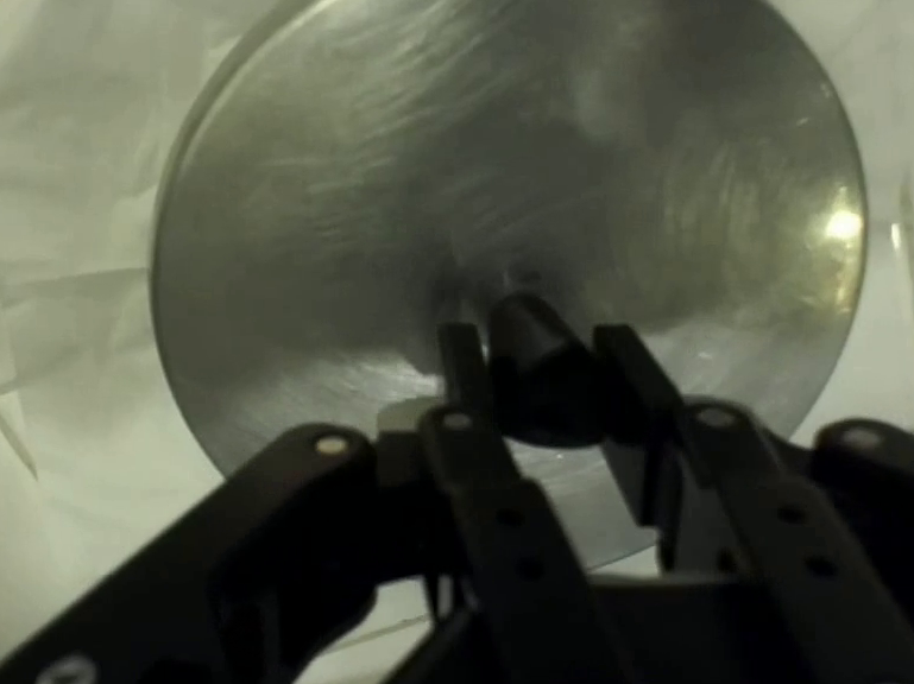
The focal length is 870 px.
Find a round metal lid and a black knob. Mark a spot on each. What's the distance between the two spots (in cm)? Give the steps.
Round metal lid: at (497, 106), depth ~ 16.4 cm
Black knob: at (547, 385), depth ~ 15.2 cm
Gap across the image ~ 5.2 cm
Depth gap = 16.4 - 15.2 = 1.2 cm
Distance = sqrt(gap across the image**2 + depth gap**2) = sqrt(5.2**2 + 1.2**2) = 5.3 cm
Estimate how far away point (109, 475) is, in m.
0.224
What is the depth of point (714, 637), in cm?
8.8
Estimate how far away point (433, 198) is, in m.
0.170
